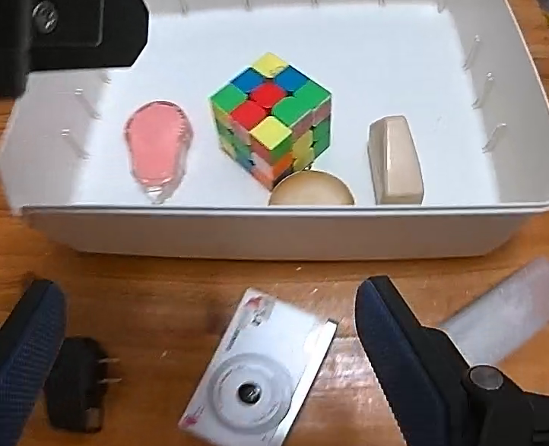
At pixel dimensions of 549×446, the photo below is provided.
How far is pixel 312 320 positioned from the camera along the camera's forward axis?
0.811ft

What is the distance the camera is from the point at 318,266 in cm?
27.9

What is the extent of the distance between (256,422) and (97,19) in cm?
20.5

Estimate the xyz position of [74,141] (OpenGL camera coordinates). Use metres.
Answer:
(-0.139, 0.055, -0.302)

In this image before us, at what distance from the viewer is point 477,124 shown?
302mm

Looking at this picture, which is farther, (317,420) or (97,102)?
(97,102)

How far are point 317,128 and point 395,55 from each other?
0.11m

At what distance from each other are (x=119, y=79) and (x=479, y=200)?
28.5cm

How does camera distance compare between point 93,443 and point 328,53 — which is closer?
point 93,443

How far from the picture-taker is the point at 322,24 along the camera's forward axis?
353 millimetres

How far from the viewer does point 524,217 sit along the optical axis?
20.1 centimetres

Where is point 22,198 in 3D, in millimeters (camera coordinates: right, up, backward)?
(-147, 11, -248)

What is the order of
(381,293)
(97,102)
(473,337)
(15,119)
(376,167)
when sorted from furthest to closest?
(97,102) > (376,167) > (15,119) > (473,337) > (381,293)

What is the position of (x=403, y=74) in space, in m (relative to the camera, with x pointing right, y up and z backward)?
(0.098, 0.107, -0.327)

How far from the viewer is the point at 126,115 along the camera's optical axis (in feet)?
1.10

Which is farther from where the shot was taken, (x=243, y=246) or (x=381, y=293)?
(x=243, y=246)

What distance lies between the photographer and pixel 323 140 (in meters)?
0.30

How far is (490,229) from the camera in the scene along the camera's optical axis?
0.22 metres

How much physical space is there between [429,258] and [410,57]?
158 mm

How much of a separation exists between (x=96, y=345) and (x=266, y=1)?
11.61 inches

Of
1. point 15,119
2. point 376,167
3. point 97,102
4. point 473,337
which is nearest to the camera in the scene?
point 473,337

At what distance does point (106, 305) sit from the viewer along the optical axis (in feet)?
0.92

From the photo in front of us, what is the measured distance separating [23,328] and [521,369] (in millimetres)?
259
